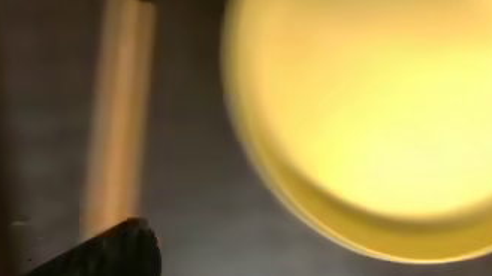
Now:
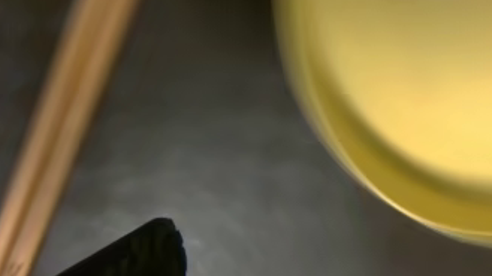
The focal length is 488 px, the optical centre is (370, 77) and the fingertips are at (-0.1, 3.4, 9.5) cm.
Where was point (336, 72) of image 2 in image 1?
[293, 157]
